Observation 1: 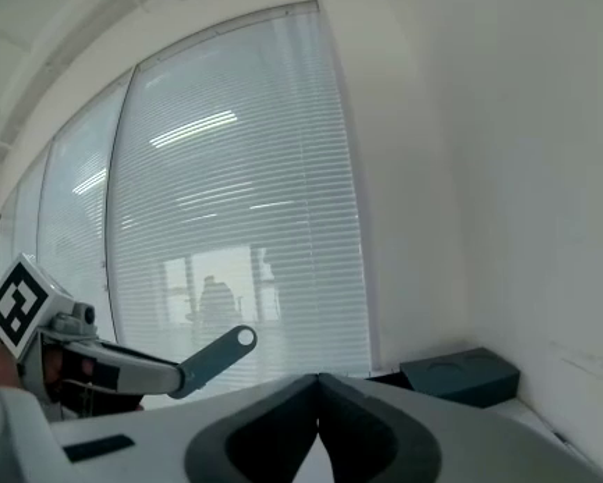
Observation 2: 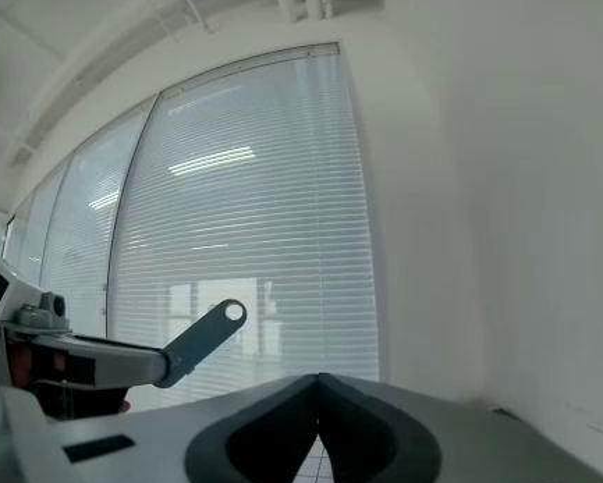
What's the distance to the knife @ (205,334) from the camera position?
0.165 metres
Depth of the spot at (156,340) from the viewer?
0.628 metres
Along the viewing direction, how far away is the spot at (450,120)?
0.552 metres
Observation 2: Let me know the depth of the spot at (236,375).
0.545 metres
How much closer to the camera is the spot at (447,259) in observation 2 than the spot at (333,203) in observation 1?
0.143 metres
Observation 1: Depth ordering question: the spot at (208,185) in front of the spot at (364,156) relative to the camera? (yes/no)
No
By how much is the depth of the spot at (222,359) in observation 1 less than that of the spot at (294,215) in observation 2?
0.472 metres
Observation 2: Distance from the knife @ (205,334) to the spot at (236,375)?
0.509 metres
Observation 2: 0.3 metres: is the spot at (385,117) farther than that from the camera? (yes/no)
Yes
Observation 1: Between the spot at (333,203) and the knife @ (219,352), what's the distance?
0.533 metres
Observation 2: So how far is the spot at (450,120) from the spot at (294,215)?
0.593 metres
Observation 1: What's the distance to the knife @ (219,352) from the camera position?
0.183 metres
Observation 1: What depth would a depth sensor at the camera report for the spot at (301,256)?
0.634 metres
